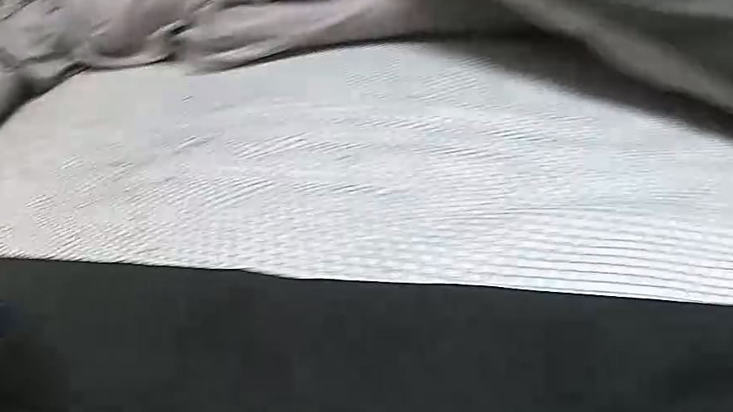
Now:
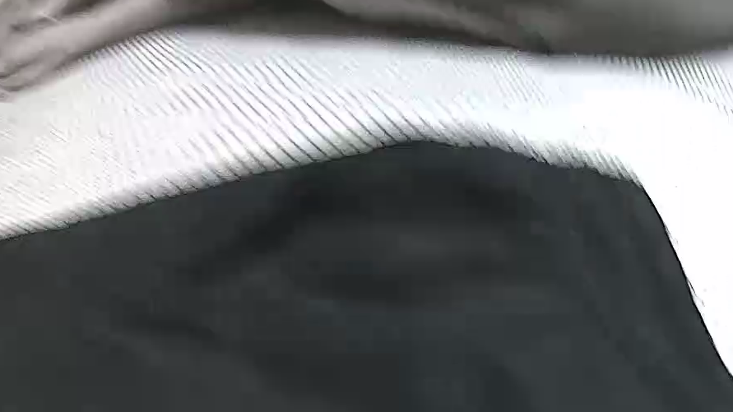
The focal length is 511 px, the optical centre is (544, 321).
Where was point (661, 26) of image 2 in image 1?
out of view
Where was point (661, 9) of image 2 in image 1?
out of view
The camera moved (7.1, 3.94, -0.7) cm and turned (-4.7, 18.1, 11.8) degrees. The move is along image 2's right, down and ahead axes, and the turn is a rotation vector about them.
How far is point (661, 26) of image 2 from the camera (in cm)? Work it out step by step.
Match in image 1: out of view, so can't triangulate
Estimated depth: about 46.4 cm
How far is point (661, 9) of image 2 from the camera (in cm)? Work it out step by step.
Match in image 1: out of view, so can't triangulate
Estimated depth: about 45.6 cm
